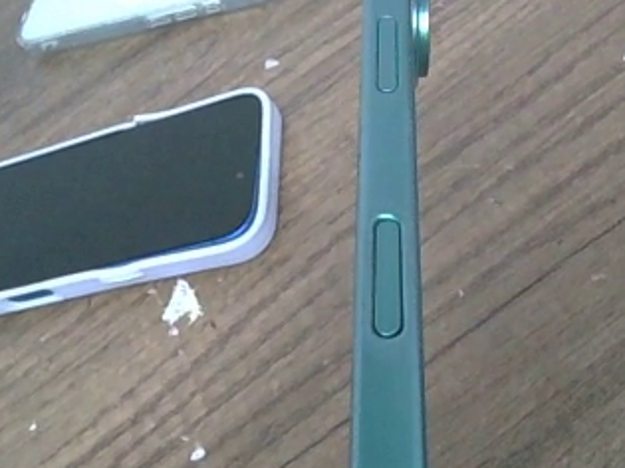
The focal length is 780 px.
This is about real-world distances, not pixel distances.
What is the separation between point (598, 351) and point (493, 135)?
0.09m

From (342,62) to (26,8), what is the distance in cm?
21.5

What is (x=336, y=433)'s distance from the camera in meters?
0.23

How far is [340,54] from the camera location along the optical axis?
31.6 cm

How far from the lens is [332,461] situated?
0.22m

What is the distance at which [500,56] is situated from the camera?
0.918 feet

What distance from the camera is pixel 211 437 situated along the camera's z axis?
0.24 m

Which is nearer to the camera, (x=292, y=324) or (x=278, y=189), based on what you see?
(x=292, y=324)

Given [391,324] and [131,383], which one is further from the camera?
[131,383]

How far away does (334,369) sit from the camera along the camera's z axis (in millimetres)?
239

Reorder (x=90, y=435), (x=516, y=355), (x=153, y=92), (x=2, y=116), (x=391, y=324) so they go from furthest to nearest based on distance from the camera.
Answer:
(x=2, y=116), (x=153, y=92), (x=90, y=435), (x=516, y=355), (x=391, y=324)

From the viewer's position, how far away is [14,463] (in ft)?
0.90

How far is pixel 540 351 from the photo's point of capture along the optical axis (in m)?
0.21

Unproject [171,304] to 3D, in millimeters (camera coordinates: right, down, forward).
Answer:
(-50, 25, 282)

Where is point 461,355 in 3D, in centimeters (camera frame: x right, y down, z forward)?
(4.4, 3.6, 22.4)

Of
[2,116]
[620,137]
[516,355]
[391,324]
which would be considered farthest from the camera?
[2,116]

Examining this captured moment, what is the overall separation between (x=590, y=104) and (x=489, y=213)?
0.05 meters

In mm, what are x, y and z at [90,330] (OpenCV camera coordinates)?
(-81, 36, 292)

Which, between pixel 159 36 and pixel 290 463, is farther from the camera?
pixel 159 36

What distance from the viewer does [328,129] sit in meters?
0.30

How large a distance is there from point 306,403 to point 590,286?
92 millimetres

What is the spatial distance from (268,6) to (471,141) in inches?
5.28

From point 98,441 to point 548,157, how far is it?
6.91 inches
